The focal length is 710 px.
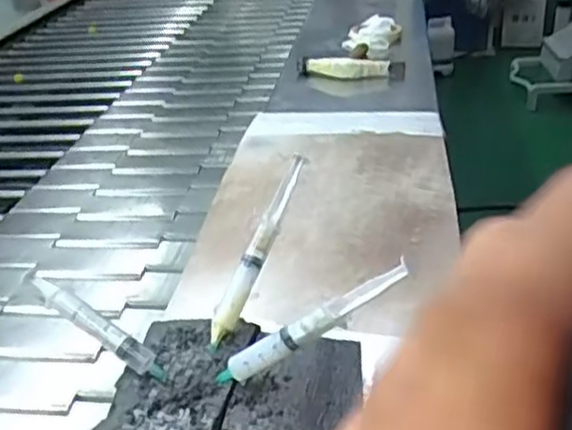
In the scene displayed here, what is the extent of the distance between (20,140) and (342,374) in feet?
2.829

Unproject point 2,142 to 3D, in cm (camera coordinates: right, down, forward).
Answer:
(-46.0, -11.7, 115.2)

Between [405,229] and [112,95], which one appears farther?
[112,95]

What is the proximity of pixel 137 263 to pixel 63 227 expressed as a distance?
0.153m

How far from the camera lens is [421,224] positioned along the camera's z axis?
0.697 m

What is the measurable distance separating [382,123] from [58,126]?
1.850 ft

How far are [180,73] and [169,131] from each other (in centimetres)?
29.5

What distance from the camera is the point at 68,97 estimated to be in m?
1.299

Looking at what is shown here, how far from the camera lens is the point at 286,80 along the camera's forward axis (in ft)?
3.762

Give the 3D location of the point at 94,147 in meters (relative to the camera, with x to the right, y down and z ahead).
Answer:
(-0.295, -0.103, 1.090)

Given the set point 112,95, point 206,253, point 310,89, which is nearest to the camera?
point 206,253

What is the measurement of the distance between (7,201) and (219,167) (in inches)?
11.42

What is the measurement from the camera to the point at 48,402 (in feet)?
1.927

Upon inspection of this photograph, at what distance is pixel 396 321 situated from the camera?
56.7cm

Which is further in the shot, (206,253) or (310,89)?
(310,89)

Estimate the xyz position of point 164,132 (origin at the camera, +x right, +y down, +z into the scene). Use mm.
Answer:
(-193, -131, 1127)

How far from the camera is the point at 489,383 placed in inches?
3.83

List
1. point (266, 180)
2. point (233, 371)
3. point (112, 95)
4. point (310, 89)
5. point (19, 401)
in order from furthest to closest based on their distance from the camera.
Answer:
point (112, 95), point (310, 89), point (266, 180), point (19, 401), point (233, 371)

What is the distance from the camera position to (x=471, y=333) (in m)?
0.102

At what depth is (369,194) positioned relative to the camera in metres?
0.742

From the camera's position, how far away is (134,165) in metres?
0.999

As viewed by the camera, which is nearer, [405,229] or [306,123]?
[405,229]

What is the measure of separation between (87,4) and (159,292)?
171.7 cm
